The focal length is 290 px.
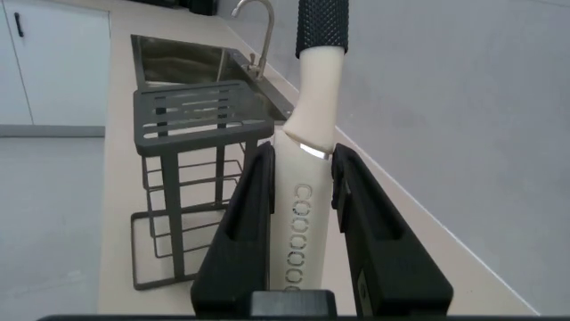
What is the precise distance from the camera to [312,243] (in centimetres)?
12.3

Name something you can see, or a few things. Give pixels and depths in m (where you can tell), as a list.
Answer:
- knife [307, 197]: 0.118 m
- rack [191, 133]

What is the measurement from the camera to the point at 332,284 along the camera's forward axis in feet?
1.18

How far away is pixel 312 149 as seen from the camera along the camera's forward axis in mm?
117

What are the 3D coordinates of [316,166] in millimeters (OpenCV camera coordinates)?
(14, 2, 117)

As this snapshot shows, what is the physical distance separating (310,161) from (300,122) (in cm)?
1.6

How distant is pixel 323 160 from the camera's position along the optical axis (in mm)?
118

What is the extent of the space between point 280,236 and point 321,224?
18mm

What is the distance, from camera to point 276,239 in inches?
4.78

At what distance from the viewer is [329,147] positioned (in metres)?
0.12

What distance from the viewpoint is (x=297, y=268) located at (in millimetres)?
124

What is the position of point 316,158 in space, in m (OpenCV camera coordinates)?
(0.014, -0.001, 0.117)

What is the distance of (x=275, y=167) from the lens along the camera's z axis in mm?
118
